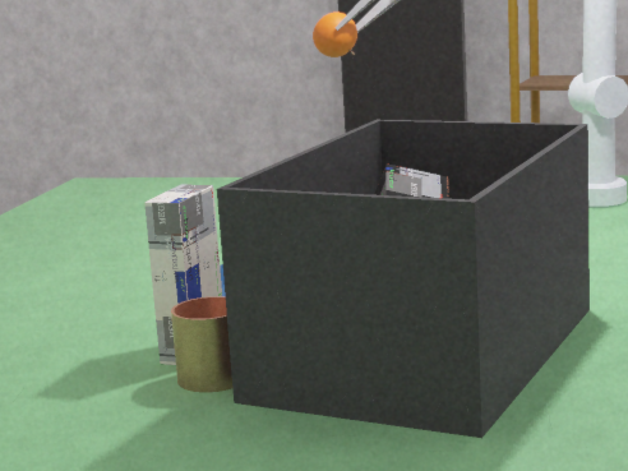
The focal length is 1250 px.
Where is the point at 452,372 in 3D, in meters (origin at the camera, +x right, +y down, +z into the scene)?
(0.125, 0.123, 1.132)

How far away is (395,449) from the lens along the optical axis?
112.3 centimetres

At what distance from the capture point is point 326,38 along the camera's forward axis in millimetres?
1705

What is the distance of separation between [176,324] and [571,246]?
439mm

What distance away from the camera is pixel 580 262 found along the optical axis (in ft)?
4.627

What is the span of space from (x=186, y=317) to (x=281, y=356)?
0.159m

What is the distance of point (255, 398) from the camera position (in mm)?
1239

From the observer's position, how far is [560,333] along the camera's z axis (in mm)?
1355

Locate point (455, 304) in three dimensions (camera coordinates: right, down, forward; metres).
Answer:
(0.125, 0.061, 1.114)

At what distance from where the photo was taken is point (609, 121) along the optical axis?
1.905 m

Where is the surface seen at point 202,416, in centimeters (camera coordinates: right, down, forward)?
(-10.9, 17.7, 122.4)

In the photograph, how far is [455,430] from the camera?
3.762ft

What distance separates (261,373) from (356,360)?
10.8 centimetres

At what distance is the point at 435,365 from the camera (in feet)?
3.734

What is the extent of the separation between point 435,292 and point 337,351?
122mm

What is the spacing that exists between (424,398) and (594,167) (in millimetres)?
876

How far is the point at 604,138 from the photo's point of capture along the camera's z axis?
1.908 m

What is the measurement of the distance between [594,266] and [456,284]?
0.574 metres
